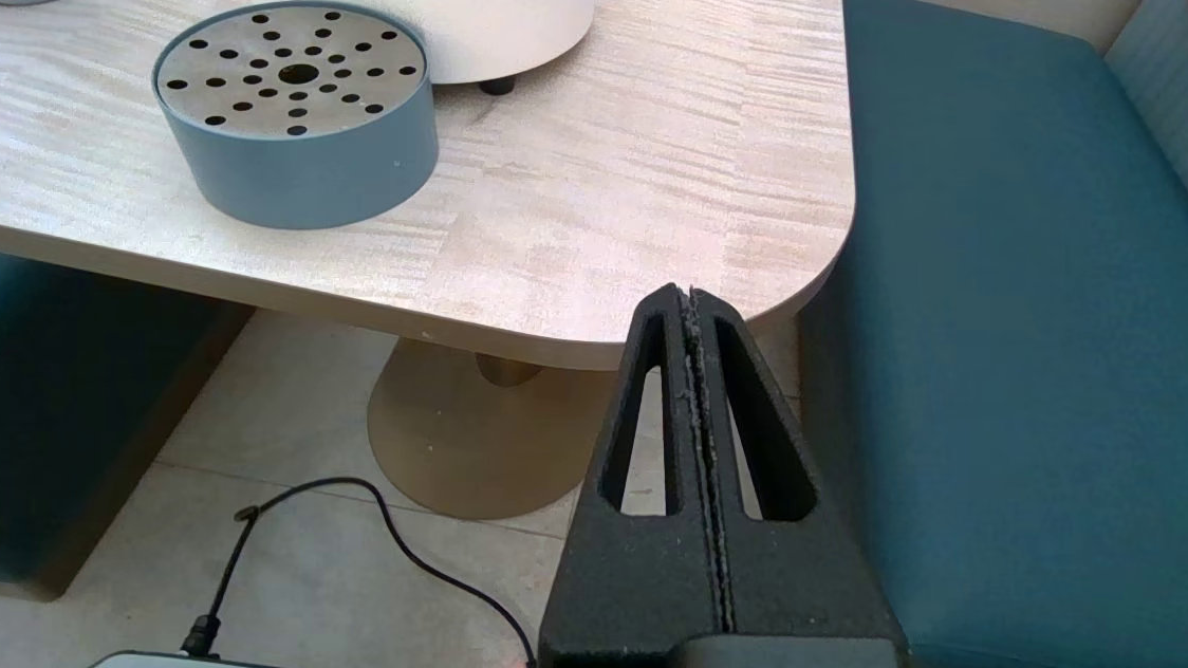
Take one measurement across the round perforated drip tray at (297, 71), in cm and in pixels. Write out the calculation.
True size ≈ 11.7 cm
Edge pixels: (158, 71), (424, 71)
Apparent size = 424 - 158 = 266 px
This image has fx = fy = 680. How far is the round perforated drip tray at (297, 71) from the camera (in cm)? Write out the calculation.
Depth = focal length · true size / apparent size = 680 · 11.7 / 266 = 29.9 cm
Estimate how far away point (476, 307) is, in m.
0.29
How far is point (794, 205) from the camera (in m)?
0.36
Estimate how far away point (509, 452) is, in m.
1.03
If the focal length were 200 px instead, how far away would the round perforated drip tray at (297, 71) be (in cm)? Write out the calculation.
Depth = focal length · true size / apparent size = 200 · 11.7 / 266 = 8.8 cm
